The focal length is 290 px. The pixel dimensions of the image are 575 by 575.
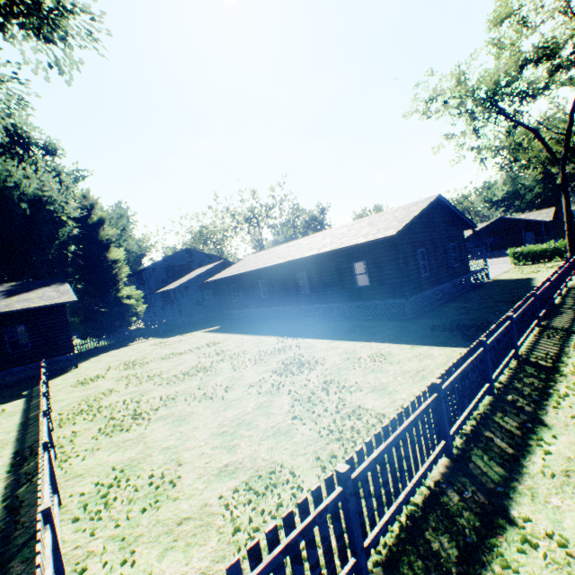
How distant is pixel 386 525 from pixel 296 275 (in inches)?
721

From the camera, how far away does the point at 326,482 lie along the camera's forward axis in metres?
3.00

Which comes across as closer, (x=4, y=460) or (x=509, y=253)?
(x=4, y=460)

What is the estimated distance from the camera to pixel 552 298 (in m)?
12.5

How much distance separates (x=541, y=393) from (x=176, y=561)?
7356 millimetres

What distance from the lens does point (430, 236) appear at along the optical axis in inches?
706

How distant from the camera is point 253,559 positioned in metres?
2.39

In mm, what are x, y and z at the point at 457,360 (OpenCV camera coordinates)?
(3250, 1398, 5488)

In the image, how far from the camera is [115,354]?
2216cm

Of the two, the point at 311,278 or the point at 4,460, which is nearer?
the point at 4,460

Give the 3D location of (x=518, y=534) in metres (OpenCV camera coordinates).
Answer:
(2.69, 2.87, 3.34)

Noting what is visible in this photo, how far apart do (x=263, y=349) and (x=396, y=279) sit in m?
8.02

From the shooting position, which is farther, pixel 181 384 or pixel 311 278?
pixel 311 278

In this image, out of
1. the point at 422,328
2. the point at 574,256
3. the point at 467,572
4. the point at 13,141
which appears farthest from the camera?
the point at 13,141

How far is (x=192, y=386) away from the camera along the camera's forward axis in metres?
10.9

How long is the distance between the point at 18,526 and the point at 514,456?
330 inches

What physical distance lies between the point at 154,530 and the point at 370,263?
585 inches

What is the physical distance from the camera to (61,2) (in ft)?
52.8

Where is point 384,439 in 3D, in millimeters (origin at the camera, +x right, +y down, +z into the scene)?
(1271, 1986, 3750)

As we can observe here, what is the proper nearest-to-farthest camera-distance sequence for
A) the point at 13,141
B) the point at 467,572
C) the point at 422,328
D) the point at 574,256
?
the point at 467,572
the point at 422,328
the point at 574,256
the point at 13,141

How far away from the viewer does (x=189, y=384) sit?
1121 cm

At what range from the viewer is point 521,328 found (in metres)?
8.85

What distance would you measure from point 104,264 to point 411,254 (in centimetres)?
2704
